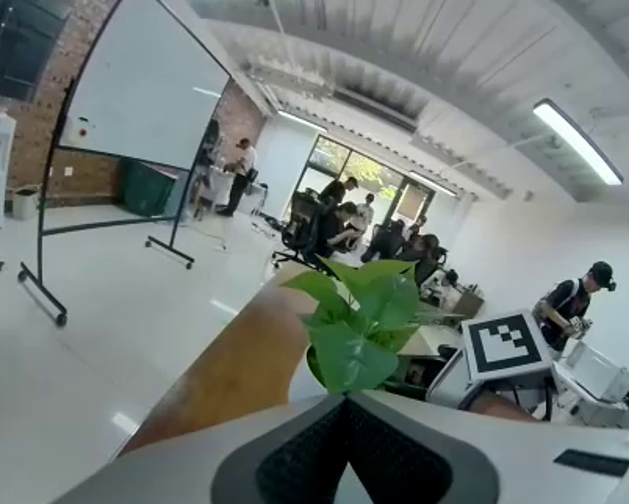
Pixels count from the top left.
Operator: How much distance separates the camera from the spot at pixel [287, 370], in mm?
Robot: approximately 397 mm
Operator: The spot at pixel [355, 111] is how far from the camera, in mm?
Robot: approximately 3548 mm
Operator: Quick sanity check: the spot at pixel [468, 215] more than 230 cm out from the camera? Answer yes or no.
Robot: yes
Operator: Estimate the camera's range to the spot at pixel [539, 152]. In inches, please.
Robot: approximately 85.2 in
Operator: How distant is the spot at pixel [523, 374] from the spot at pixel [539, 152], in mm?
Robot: approximately 3690 mm
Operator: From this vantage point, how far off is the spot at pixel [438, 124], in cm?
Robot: approximately 321.1 cm
